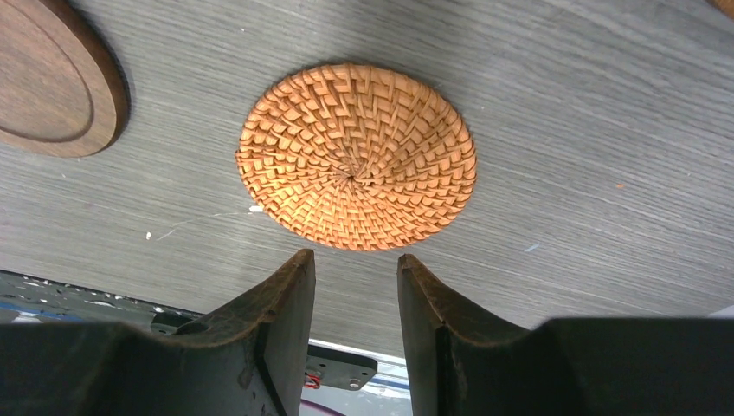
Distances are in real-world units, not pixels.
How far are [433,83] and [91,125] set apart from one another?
14.4 centimetres

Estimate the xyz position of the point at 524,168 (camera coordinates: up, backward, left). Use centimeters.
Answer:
(1.9, -16.4, -7.1)

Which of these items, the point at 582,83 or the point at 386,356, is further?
the point at 386,356

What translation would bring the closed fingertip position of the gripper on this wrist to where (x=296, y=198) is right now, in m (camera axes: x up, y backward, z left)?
(0.025, -0.035, 0.029)

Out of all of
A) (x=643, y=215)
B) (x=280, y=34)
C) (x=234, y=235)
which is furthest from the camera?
(x=234, y=235)

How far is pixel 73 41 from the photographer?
0.132 metres

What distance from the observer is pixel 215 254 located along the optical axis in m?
0.238

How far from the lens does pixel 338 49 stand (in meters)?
0.133

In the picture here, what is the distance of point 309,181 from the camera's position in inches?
6.84

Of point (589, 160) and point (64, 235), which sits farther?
point (64, 235)

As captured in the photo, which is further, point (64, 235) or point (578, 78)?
point (64, 235)

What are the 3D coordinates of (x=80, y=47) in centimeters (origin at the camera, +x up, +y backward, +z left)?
(6.0, -13.3, 10.2)

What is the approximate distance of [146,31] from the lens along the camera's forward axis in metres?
0.133

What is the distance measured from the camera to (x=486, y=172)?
16.9 centimetres

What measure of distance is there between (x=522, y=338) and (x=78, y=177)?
0.230m

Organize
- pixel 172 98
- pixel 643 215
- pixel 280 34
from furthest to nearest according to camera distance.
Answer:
1. pixel 643 215
2. pixel 172 98
3. pixel 280 34

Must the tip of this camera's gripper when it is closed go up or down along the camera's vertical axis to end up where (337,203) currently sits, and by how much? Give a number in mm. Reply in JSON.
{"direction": "up", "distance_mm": 23}

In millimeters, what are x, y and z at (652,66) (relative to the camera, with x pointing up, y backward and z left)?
(50, -126, -99)

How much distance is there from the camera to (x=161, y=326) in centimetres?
30.8

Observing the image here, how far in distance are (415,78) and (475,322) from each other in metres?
0.095

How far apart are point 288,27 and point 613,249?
194 mm

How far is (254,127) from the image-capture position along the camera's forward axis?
155mm

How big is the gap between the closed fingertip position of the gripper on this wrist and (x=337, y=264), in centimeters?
8.7

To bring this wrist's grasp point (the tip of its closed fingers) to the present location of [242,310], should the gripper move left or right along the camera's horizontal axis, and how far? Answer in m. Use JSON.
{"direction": "left", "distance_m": 0.024}

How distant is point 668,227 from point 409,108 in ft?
0.486

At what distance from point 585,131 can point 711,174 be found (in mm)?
63

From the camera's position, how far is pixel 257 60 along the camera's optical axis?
0.138 metres
